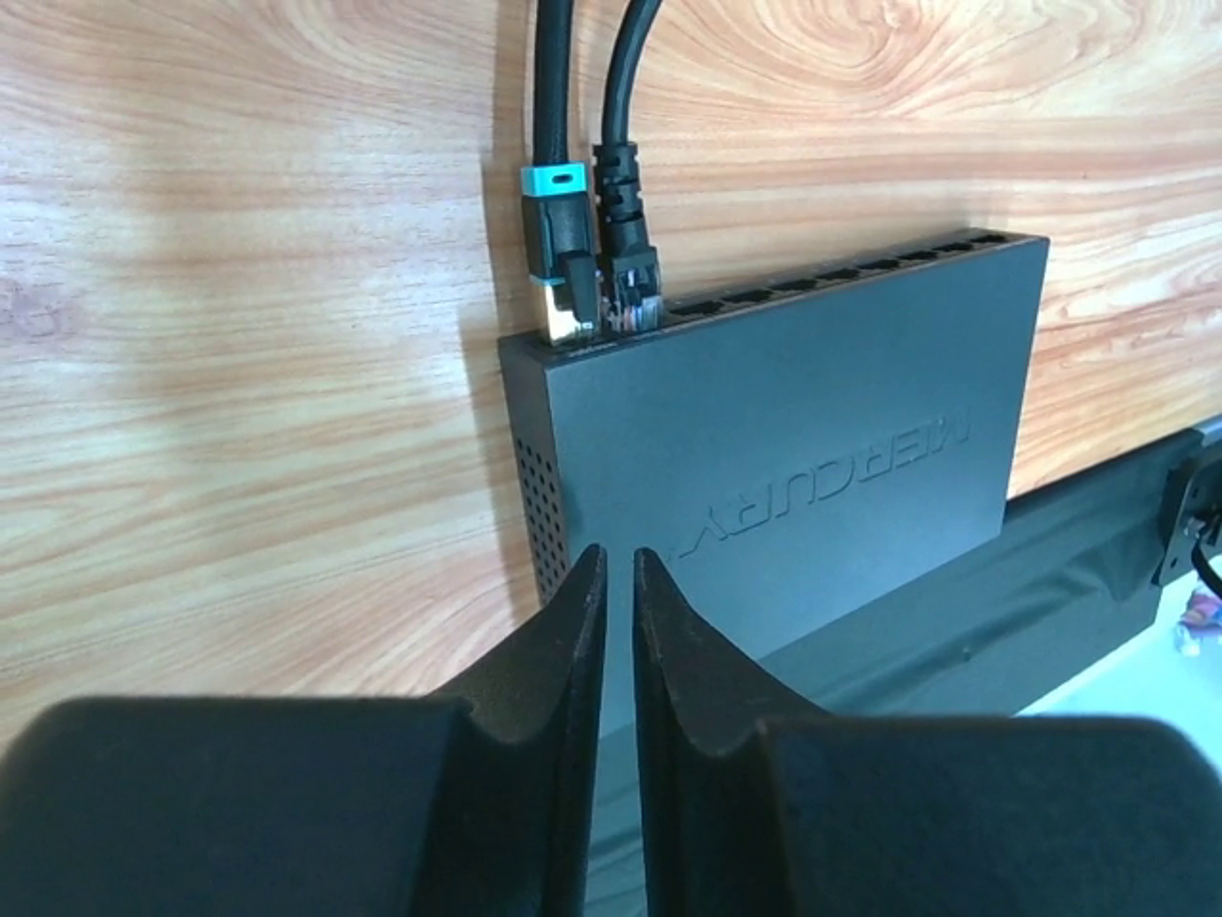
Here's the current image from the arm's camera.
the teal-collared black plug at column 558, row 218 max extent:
0.033 m
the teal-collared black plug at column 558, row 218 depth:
0.142 m
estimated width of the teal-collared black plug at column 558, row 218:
0.013 m
